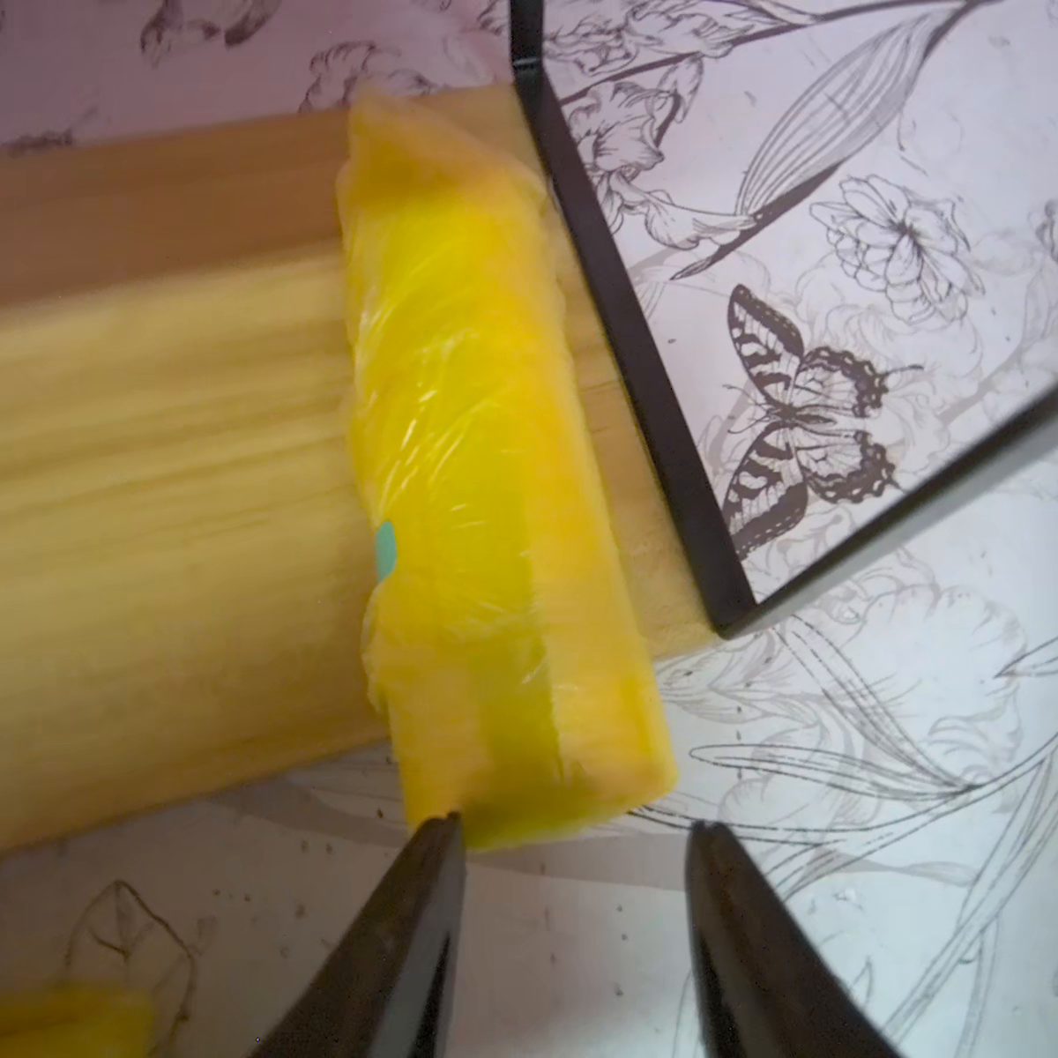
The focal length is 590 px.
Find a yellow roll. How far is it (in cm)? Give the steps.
Pixel: (484, 513)
Opposite edges: (359, 491), (591, 438)
Apparent size = sqrt((591 - 359)^2 + (491 - 438)^2) = 238 px
Physical size: about 4.7 cm
Depth = focal length * physical size / apparent size = 590 * 4.7 / 238 = 11.7 cm
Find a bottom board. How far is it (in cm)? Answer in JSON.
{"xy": [36, 458], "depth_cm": 15.2}
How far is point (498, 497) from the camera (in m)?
0.110
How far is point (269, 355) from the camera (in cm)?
16.7
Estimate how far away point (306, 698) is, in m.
0.137
